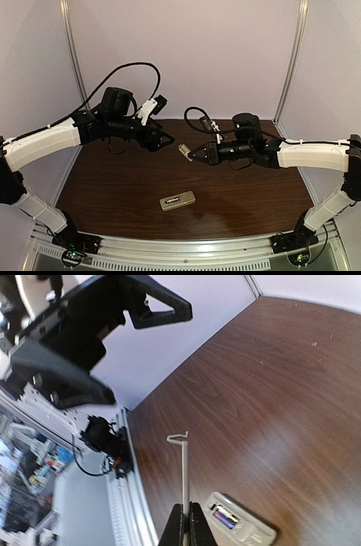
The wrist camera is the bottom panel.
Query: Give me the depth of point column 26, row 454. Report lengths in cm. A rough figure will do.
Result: 246
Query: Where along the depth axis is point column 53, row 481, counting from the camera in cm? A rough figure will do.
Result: 145
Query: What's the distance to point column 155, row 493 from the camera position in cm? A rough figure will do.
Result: 40
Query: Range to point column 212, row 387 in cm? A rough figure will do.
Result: 48
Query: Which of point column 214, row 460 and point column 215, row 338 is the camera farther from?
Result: point column 215, row 338
